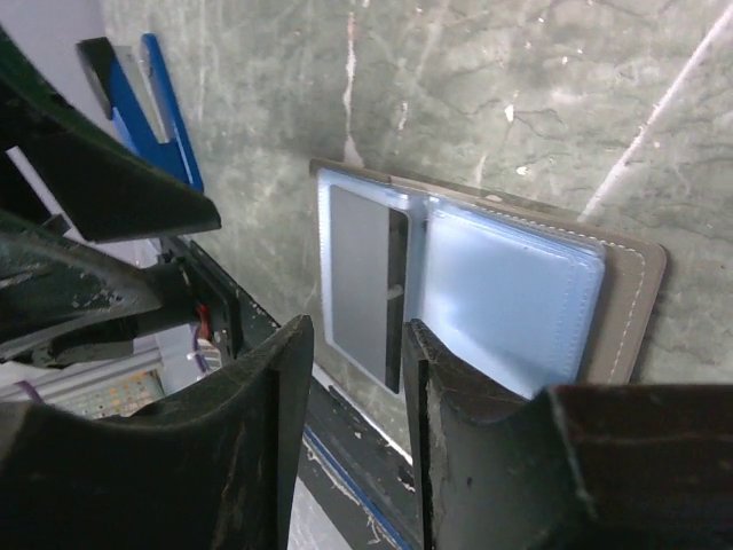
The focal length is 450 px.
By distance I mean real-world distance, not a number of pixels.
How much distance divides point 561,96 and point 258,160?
204 mm

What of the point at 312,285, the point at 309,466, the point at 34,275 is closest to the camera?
the point at 34,275

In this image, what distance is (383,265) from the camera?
7.36 inches

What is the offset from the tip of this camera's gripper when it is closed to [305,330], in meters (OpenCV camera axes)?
(-0.018, 0.001, -0.012)

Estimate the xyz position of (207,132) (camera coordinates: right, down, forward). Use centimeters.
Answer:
(-12.7, -10.6, 34.1)

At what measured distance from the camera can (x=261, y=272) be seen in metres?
0.320

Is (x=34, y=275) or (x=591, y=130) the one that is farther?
(x=34, y=275)

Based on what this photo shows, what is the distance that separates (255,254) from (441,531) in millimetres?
266

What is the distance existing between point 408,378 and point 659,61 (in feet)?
0.333

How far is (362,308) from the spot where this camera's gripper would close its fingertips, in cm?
5.9

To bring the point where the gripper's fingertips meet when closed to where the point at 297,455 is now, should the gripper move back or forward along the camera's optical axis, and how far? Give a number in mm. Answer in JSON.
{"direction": "back", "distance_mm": 24}

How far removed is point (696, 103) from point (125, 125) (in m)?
0.385

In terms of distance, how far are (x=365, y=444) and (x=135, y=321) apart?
0.251 meters

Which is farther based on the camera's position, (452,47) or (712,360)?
(452,47)

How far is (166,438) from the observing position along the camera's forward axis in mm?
47

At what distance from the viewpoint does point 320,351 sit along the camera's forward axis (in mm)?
276

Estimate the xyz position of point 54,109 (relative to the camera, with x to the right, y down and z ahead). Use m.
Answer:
(-0.131, -0.066, 0.182)

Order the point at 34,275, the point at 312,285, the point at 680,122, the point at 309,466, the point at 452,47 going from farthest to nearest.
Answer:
the point at 309,466
the point at 312,285
the point at 34,275
the point at 452,47
the point at 680,122

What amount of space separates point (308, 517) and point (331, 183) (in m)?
0.278

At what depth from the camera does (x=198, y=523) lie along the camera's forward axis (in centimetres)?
6.2

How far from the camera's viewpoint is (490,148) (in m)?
0.145

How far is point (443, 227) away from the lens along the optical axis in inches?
6.27

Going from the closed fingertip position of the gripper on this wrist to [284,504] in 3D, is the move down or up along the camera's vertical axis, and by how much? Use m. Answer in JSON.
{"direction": "down", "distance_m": 0.039}

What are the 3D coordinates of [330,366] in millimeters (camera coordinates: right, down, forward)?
(-27, 56, 269)

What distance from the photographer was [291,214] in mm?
264

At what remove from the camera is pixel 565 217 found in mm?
130

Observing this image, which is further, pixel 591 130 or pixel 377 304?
pixel 377 304
